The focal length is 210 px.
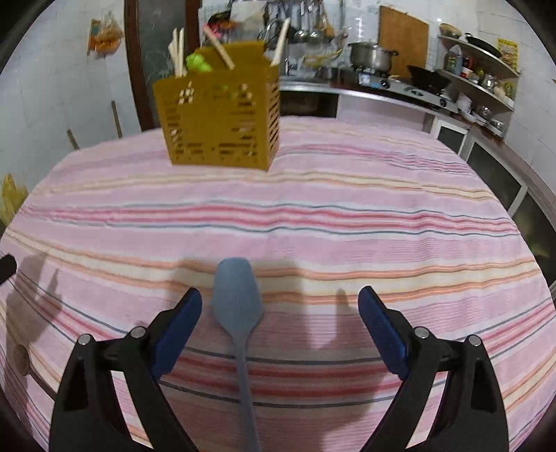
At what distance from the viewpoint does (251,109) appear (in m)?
0.208

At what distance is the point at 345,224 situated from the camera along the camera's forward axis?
18.7 centimetres

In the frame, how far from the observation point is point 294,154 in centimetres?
28.0

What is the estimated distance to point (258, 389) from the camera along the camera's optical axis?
9.7 cm

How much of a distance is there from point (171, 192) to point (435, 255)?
28.3 cm

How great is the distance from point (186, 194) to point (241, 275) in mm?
124

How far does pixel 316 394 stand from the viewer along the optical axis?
94 mm

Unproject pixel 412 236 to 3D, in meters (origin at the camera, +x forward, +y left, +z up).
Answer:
(0.173, -0.126, -0.008)

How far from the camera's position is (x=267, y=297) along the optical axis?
0.460 ft

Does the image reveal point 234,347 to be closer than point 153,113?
Yes

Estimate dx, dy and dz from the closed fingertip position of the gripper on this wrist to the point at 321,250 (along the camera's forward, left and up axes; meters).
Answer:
(0.038, -0.033, 0.019)

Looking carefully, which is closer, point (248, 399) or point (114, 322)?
point (248, 399)

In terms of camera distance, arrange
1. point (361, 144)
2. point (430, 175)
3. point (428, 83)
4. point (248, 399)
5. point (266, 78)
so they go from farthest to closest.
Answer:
point (428, 83) > point (361, 144) > point (430, 175) > point (266, 78) > point (248, 399)

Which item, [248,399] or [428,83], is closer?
[248,399]

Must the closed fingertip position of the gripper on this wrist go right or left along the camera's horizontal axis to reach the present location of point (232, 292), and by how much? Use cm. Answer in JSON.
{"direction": "left", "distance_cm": 3.3}

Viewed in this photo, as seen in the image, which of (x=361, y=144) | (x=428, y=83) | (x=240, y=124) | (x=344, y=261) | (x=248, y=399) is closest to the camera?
(x=248, y=399)

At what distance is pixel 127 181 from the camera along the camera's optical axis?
0.250 meters

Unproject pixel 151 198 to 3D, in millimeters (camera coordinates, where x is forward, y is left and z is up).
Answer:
(220, 150, 36)

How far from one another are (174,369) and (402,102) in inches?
47.39

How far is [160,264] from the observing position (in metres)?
0.157

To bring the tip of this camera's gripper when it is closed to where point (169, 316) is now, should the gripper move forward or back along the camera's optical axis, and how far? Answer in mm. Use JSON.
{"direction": "back", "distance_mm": 50}

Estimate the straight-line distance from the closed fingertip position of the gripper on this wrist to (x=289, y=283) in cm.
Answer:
2.0

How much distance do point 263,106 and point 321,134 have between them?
0.488ft

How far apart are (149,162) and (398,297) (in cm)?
36.6

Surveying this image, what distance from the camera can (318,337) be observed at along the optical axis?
4.73 inches

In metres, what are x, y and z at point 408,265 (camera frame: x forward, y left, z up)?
(0.152, -0.107, -0.030)

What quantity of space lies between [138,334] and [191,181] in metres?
0.208
